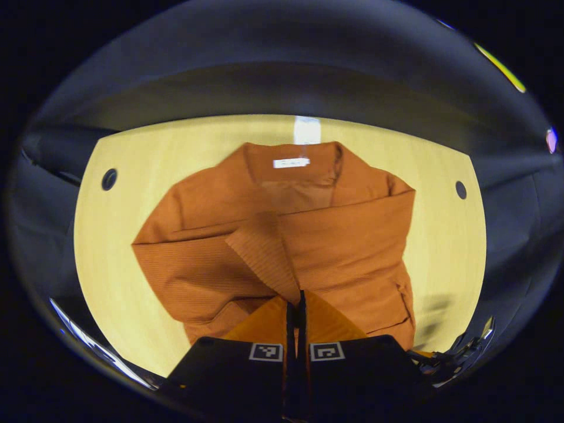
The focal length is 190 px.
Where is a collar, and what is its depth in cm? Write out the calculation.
Location: (291, 161)
Edges: (242, 164), (341, 164)
Apparent size = 341 - 242 = 99 px
Real size ~ 16.1 cm
Depth = focal length * real size / apparent size = 190 * 16.1 / 99 = 30.9 cm
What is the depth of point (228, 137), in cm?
29.5
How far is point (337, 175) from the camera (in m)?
0.29
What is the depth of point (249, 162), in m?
0.28
